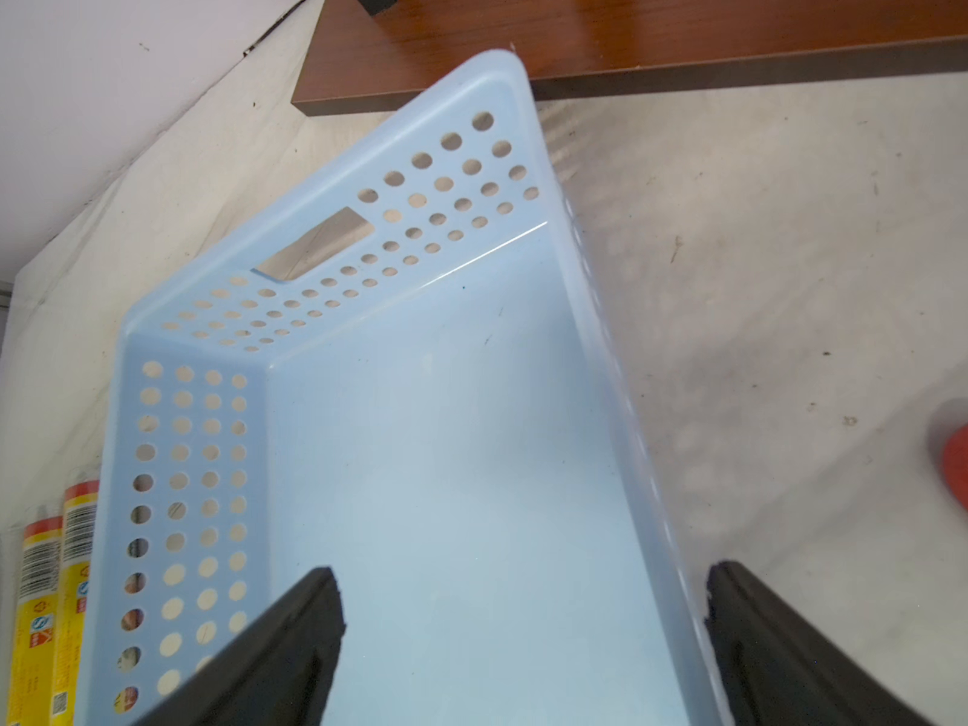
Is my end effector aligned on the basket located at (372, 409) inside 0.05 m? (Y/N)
N.
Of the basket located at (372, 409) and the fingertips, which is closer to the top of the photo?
The basket located at (372, 409) is nearer the top of the photo than the fingertips.
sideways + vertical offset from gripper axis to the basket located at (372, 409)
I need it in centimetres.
In the gripper's own frame, pointing the fingers straight at the basket located at (372, 409) calls for a shift of 9.1 cm to the left and 4.9 cm down.
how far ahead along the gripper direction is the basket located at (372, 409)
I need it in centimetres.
The basket located at (372, 409) lies ahead of the gripper tips, along the gripper axis, by 14.2 cm.
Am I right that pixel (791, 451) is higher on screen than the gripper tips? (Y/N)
Y.
